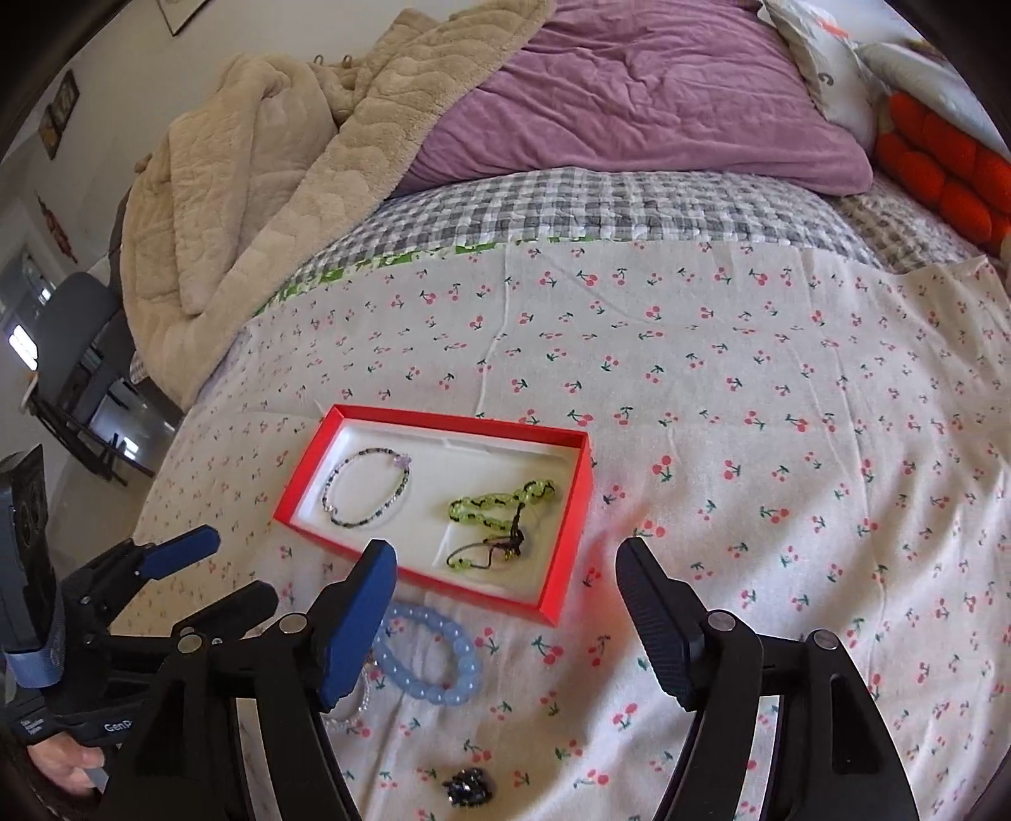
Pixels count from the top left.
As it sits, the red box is 5.3 centimeters tall.
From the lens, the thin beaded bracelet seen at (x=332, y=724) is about 18.3 centimeters away.
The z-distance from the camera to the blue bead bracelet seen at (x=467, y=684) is 18.6 centimeters.
